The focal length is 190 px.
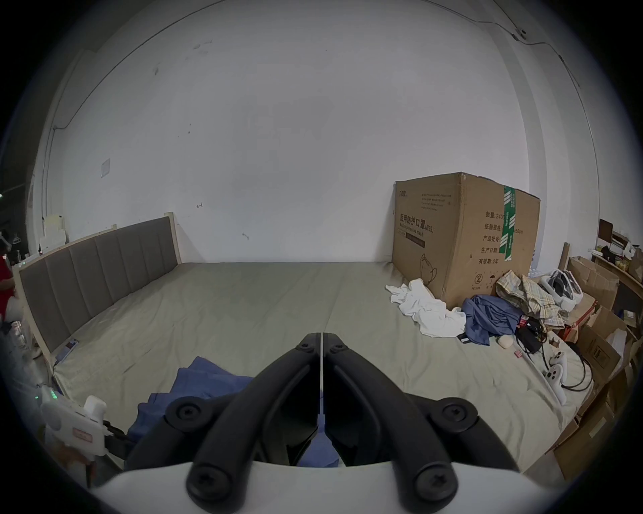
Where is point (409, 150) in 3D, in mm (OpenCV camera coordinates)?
(532, -648, 957)

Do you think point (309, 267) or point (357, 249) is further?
point (357, 249)

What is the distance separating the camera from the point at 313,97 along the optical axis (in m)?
0.87

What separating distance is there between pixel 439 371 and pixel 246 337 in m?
0.54

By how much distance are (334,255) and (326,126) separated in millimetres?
785

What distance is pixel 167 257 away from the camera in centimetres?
103.9

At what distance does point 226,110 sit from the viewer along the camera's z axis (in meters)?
0.89

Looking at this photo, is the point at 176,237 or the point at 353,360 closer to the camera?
the point at 353,360

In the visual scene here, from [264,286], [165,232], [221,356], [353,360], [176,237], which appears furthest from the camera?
[176,237]

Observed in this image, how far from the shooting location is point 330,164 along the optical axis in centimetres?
100.9

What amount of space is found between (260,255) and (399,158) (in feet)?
3.45

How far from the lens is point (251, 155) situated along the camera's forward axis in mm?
993

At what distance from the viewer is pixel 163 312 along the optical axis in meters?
0.57

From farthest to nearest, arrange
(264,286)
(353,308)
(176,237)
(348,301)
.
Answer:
(176,237), (264,286), (348,301), (353,308)

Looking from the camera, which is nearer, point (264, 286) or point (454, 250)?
point (454, 250)

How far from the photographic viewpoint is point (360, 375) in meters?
0.07

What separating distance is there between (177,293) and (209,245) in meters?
0.52

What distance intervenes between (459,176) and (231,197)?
3.868ft

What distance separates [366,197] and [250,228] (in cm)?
73.3

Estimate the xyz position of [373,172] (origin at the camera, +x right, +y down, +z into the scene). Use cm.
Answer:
(30.7, -49.8, 101.5)

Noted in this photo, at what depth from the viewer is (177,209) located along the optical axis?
1.09 m

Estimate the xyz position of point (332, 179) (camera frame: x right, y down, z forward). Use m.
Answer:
(0.066, -0.449, 1.038)

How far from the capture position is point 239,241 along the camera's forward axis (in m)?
1.16
